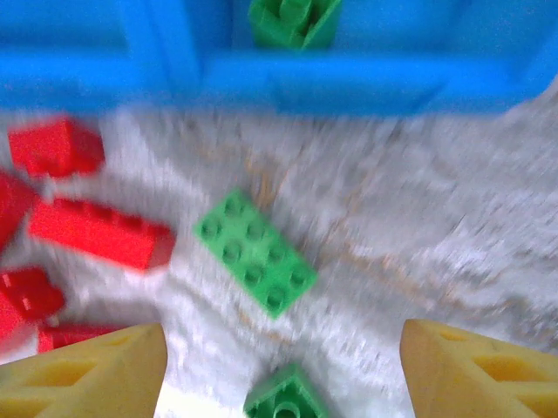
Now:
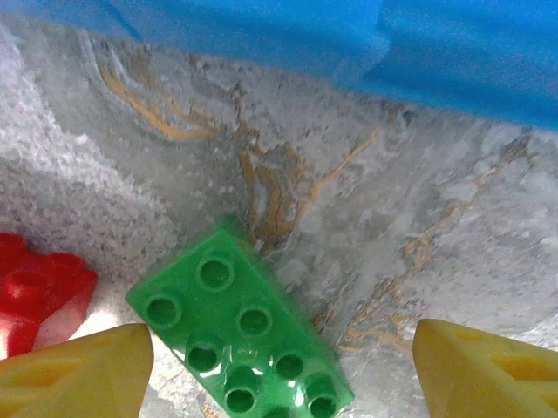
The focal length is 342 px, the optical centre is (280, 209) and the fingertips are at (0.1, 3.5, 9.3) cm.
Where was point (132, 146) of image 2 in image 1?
[191, 165]
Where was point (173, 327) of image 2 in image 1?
[215, 240]
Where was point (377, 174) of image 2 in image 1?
[318, 160]
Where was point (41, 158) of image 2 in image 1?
[148, 178]
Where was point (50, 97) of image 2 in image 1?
[152, 146]
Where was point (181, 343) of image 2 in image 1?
[219, 249]
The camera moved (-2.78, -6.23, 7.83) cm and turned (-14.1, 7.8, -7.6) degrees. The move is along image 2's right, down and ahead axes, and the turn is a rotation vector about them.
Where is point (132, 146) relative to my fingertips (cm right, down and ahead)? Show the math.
Same point in image 1: (191, 165)
Lens distortion: small
Without the rotation = (191, 165) rotated by (14.1, -7.8, 7.6) degrees = (144, 54)
Disparity in y = 54 - 146 = -92 px
Pixels from centre = 54 - 209 = -155 px
Depth = (focal length × move down - pixels from centre × move ahead) / disparity = (342 × (-6.23) - (-155) × 7.83) / (-92) = (-2130.66 - (-1213.65)) / (-92) = -917.01 / (-92) = 10.0 cm
Right of the camera = (x - centre x) × depth / focal length = (132 - 280) × 10.0 / 342 = -4.3 cm
Down from the camera = (y - centre y) × depth / focal length = (146 - 209) × 10.0 / 342 = -1.8 cm
Offset = (right, down, depth) - fingertips = (-4.3, -1.8, 10.0) - (0.1, 3.5, 9.3) = (-4.4, -5.3, 0.7) cm
Between the fingers? no
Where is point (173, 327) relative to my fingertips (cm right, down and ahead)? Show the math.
Same point in image 1: (215, 240)
Lens distortion: small
Without the rotation = (215, 240) rotated by (14.1, -7.8, 7.6) degrees = (166, 142)
Disparity in y = 142 - 327 = -185 px
Pixels from centre = 142 - 209 = -67 px
Depth = (focal length × move down - pixels from centre × move ahead) / disparity = (342 × (-6.23) - (-67) × 7.83) / (-185) = (-2130.66 - (-524.61)) / (-185) = -1606.05 / (-185) = 8.7 cm
Right of the camera = (x - centre x) × depth / focal length = (173 - 280) × 8.7 / 342 = -2.7 cm
Down from the camera = (y - centre y) × depth / focal length = (327 - 209) × 8.7 / 342 = 3.0 cm
Offset = (right, down, depth) - fingertips = (-2.7, 3.0, 8.7) - (0.1, 3.5, 9.3) = (-2.8, -0.5, -0.6) cm
Between the fingers? maybe
